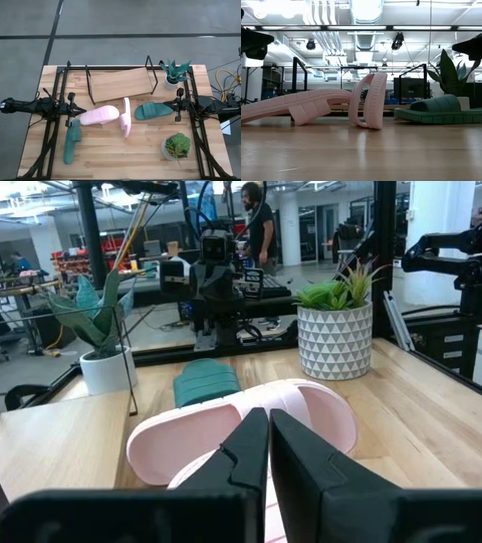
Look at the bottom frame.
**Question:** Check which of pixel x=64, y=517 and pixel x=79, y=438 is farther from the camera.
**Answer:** Pixel x=79, y=438.

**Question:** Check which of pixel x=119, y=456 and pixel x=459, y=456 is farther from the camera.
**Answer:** Pixel x=459, y=456.

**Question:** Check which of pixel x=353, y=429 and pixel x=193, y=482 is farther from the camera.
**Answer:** Pixel x=353, y=429.

